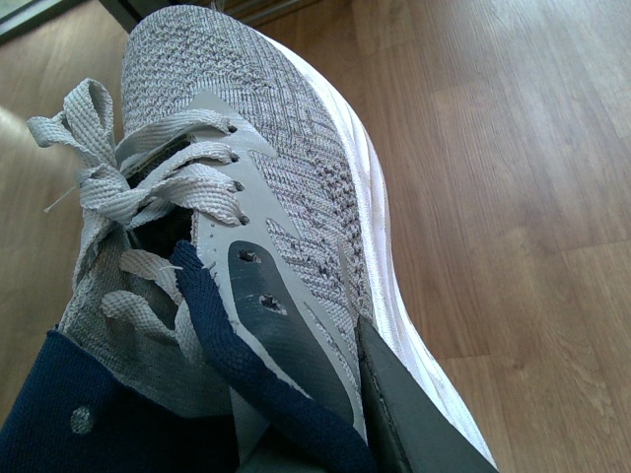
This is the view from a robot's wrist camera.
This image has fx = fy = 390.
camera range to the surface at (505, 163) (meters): 0.59
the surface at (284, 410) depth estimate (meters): 0.06
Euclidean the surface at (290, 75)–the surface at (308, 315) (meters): 0.10
